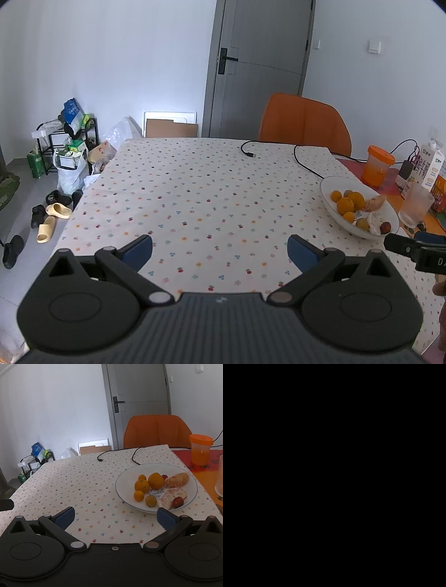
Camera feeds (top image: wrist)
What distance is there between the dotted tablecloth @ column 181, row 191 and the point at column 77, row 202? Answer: 141.5 centimetres or so.
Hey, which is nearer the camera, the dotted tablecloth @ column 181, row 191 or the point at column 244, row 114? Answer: The dotted tablecloth @ column 181, row 191 is closest.
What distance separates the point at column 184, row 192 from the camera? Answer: About 38.4 centimetres.
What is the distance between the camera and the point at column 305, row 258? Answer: The camera is 10.5 centimetres from the point at column 305, row 258.
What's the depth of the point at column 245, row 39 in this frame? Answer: It's 139.6 centimetres away.
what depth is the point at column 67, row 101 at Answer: About 127.3 centimetres.
